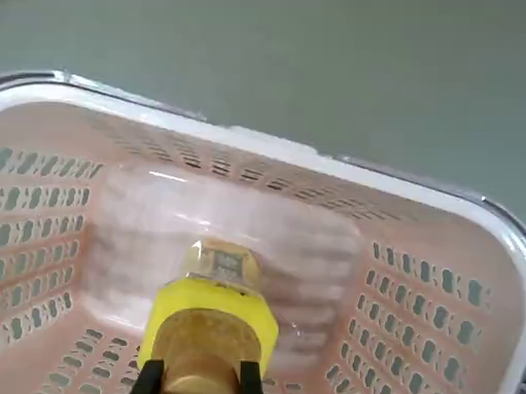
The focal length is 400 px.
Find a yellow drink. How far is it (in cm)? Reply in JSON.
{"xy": [207, 330], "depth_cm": 16.4}
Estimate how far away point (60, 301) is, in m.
0.32
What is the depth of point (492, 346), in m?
0.20
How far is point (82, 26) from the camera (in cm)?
32.1
